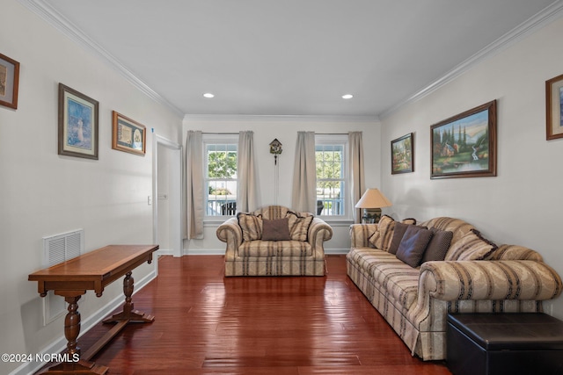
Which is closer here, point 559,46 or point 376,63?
point 559,46

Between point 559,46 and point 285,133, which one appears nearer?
point 559,46

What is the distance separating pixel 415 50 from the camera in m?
2.75

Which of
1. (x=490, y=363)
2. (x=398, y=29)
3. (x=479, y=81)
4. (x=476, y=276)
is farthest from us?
(x=479, y=81)

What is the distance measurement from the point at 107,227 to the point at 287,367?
223 centimetres

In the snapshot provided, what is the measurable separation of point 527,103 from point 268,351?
2.93 meters

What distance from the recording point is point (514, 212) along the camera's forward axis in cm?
244

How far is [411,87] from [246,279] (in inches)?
136

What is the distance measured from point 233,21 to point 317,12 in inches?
26.1

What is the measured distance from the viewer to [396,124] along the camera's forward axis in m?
4.77

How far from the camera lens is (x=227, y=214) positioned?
5.46 meters

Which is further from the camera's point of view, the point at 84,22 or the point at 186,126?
the point at 186,126

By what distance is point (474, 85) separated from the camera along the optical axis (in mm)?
2930

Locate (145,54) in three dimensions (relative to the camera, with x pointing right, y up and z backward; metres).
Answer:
(-1.36, 1.34, -2.84)

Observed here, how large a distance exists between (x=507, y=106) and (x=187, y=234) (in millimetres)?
4861

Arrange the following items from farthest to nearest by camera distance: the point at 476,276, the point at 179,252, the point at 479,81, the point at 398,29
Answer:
the point at 179,252
the point at 479,81
the point at 398,29
the point at 476,276

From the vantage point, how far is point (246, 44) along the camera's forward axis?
2.63 meters

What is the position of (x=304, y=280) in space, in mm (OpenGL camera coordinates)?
(327, -1307, -3975)

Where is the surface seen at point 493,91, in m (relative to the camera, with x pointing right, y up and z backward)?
(2.01, 0.91, -2.68)

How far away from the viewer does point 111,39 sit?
256 centimetres

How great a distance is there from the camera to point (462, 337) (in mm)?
1898

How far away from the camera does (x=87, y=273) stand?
1910 mm

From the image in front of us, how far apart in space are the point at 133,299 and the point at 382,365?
9.09 feet
